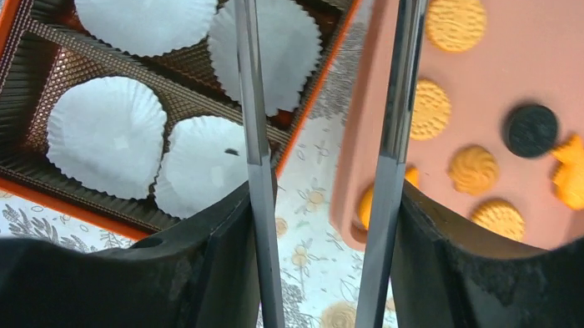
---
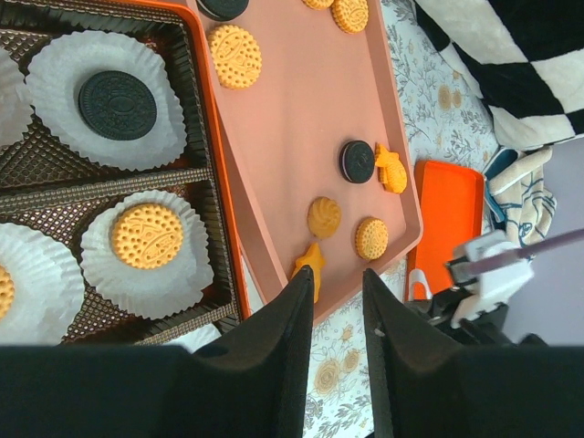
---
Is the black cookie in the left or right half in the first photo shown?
Right
